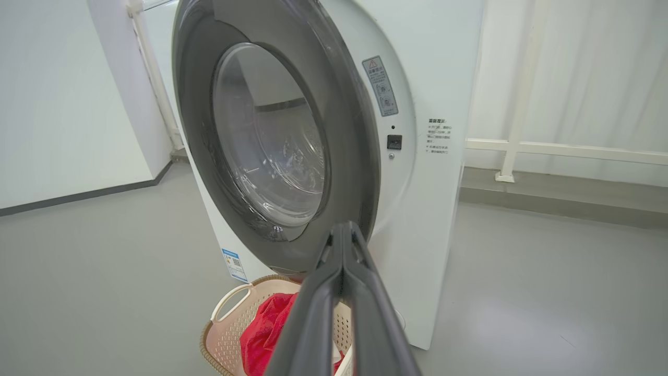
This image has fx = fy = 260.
Who's closer to the camera, the spot at pixel 514,84 or the spot at pixel 156,13?
the spot at pixel 156,13
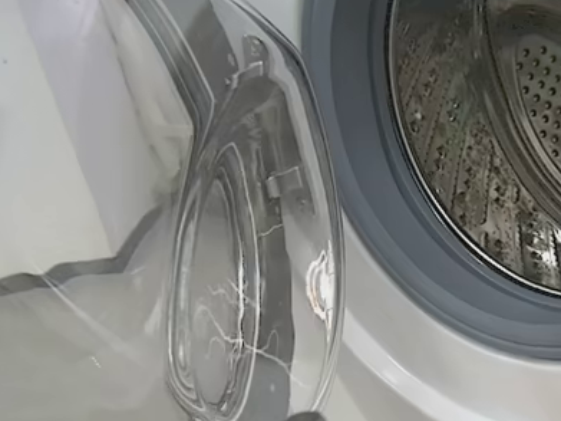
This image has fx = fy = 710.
Who's closer to the camera, the spot at pixel 515,210 or the spot at pixel 379,38?
the spot at pixel 379,38
